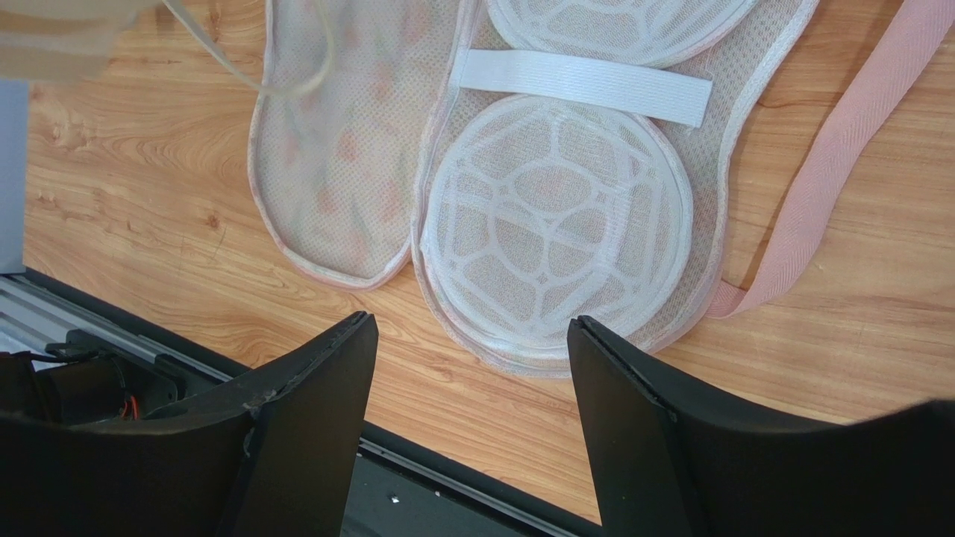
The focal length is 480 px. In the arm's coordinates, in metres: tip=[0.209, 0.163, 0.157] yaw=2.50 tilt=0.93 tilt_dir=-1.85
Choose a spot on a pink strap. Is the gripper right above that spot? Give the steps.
Pink strap: pixel (906, 47)
Spot straight below the gripper: (579, 288)
Gap right in the picture: about 0.140 m
Gap up in the picture: about 0.105 m
Picture right, in the arm's axes = (cos(yaw), sin(yaw)) = (cos(2.50), sin(2.50)) = (-0.801, 0.598)
Picture up, in the arm's axes = (-sin(yaw), cos(yaw)) = (-0.598, -0.801)
Move = gap right * picture right + gap up * picture up = 0.140 * (-0.801, 0.598) + 0.105 * (-0.598, -0.801) = (-0.175, 0.000) m
Goal = tip + move = (0.209, 0.163) + (-0.175, 0.000) = (0.034, 0.163) m
Length of the move = sqrt((-0.175)^2 + 0.000^2) = 0.175 m
Lined up (within 0.02 m)? 0.175 >= 0.02, so no
